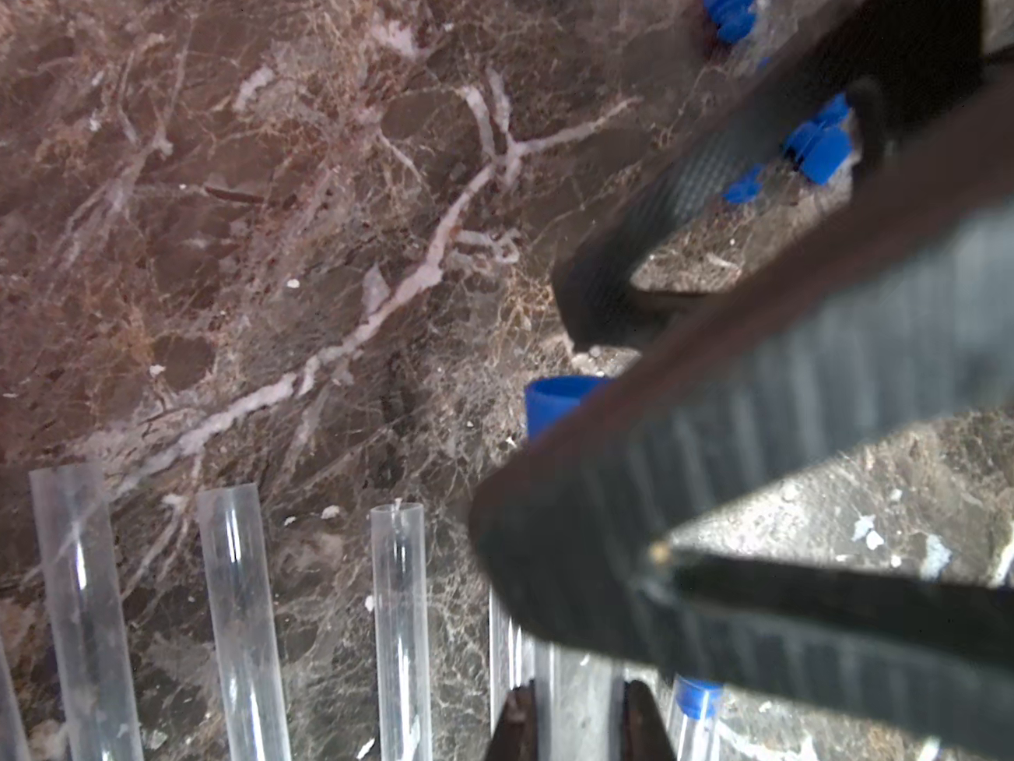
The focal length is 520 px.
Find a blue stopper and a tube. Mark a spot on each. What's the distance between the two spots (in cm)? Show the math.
Blue stopper: pixel (722, 1), depth ≈ 16.9 cm
Tube: pixel (229, 516), depth ≈ 15.5 cm
Gap across the image ≈ 21.5 cm
Depth gap = 16.9 - 15.5 = 1.4 cm
Total distance = √(gap across the image² + depth gap²) = √(21.5² + 1.4²) = 21.5 cm
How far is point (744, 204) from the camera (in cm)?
17.8
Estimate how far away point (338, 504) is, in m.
0.162
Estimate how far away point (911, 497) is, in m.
0.183
